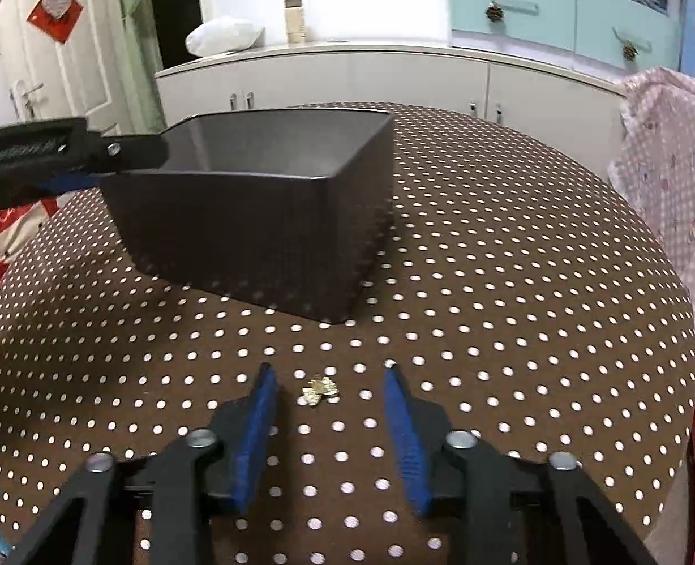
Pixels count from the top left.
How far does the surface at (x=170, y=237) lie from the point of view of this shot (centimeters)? ~15.2cm
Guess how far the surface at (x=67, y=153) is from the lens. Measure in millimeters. ~91mm
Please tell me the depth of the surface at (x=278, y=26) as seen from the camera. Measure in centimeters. ~118.5cm
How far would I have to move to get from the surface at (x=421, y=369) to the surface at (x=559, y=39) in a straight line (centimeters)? ~103.8cm
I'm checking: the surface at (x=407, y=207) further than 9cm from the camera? yes
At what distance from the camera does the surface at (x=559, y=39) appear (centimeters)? ~65.2cm
